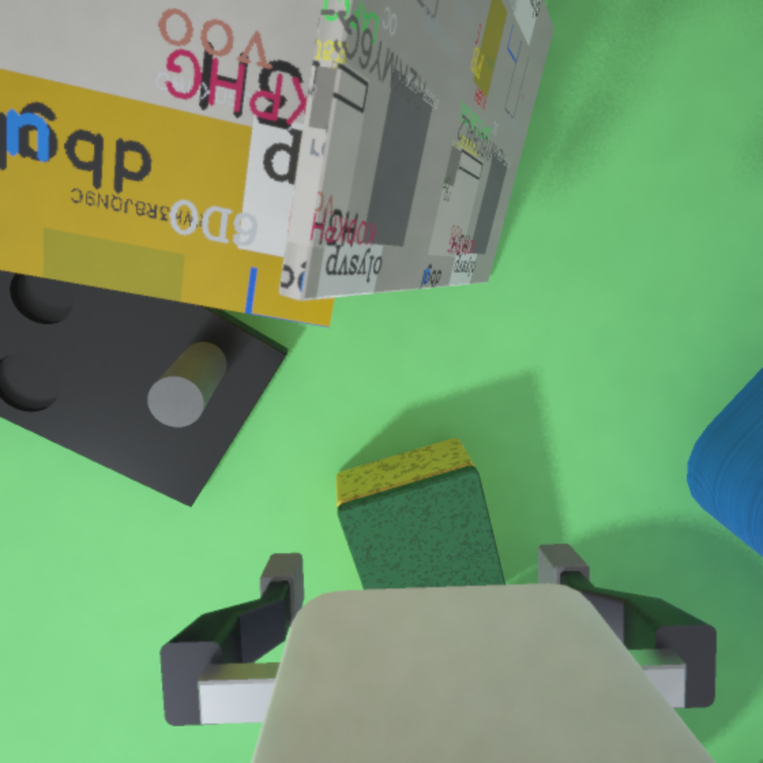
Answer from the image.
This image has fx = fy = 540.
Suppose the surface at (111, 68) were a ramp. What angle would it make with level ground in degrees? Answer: ~0°.
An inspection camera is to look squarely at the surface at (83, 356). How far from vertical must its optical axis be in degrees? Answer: ~0°.
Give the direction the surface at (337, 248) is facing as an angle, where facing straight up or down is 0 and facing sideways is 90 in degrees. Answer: ~59°.
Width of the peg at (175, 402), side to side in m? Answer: ~0.02 meters.
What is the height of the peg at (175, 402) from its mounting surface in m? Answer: ~0.05 meters.
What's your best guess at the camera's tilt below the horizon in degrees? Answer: ~71°.
